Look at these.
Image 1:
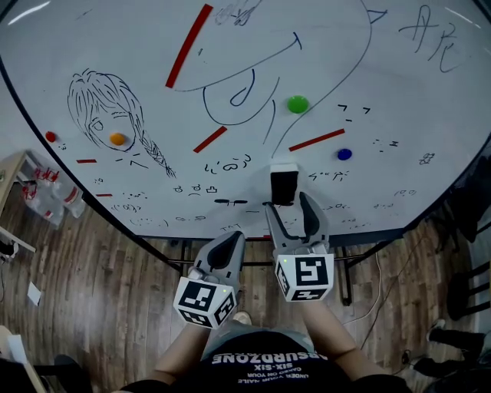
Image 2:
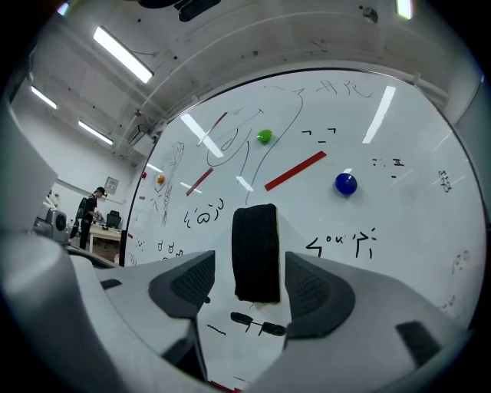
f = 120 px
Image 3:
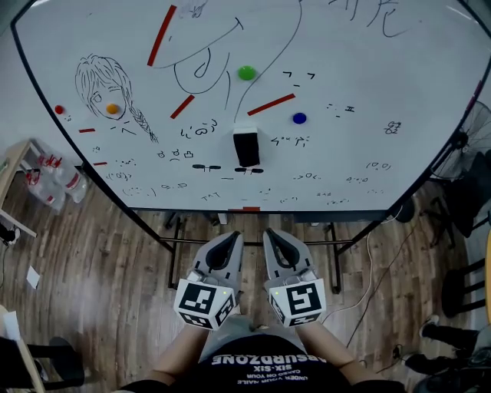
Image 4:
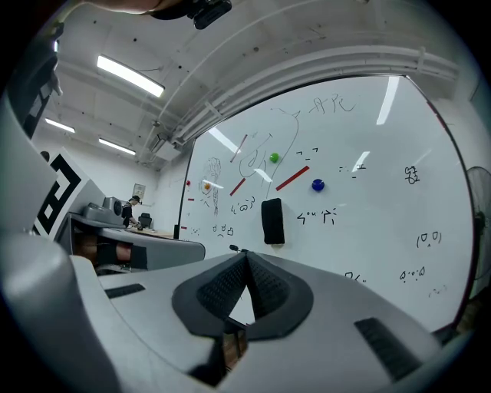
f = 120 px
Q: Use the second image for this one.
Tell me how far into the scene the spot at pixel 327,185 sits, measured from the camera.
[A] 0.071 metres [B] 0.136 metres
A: [B] 0.136 metres
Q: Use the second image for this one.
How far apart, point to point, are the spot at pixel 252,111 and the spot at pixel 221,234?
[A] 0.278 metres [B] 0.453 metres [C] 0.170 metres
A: [A] 0.278 metres
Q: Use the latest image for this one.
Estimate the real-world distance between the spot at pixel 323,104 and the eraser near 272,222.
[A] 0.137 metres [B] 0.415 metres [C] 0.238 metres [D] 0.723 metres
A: [B] 0.415 metres
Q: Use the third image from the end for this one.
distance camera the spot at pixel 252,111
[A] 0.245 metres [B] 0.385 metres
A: [A] 0.245 metres
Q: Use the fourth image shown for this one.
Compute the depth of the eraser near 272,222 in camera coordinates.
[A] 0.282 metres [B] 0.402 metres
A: [A] 0.282 metres
